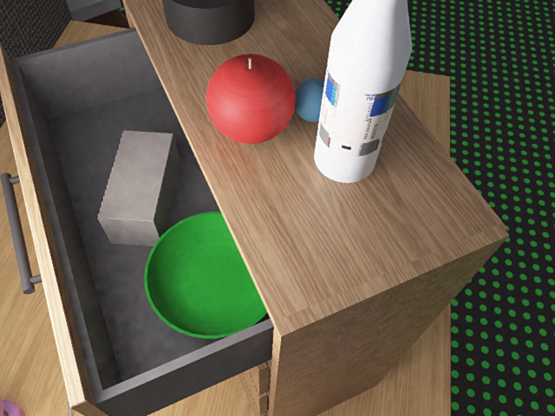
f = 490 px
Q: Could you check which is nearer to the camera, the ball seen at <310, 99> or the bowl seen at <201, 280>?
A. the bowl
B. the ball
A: B
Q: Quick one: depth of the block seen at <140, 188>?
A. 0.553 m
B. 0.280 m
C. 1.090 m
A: A
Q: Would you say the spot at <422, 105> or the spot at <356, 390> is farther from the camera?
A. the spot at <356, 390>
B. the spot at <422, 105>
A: B
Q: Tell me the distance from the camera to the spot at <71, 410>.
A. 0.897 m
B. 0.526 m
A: A
